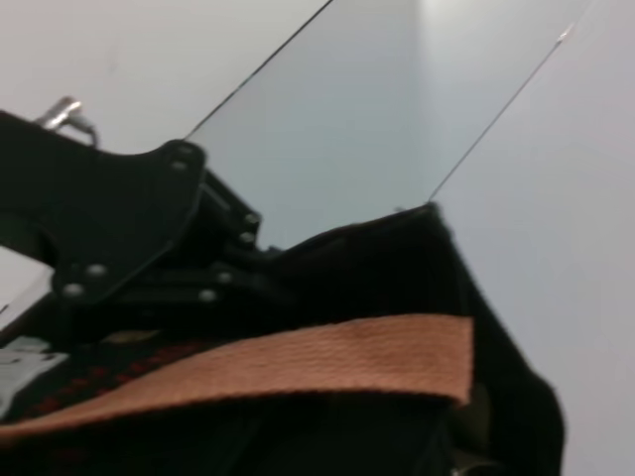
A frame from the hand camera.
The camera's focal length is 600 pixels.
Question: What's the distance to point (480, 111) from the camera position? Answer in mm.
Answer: 754mm

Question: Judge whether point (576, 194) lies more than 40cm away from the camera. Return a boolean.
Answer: true

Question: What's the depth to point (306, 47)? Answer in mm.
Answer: 929mm

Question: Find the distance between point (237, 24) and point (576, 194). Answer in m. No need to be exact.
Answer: 0.52m

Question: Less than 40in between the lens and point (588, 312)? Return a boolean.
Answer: true

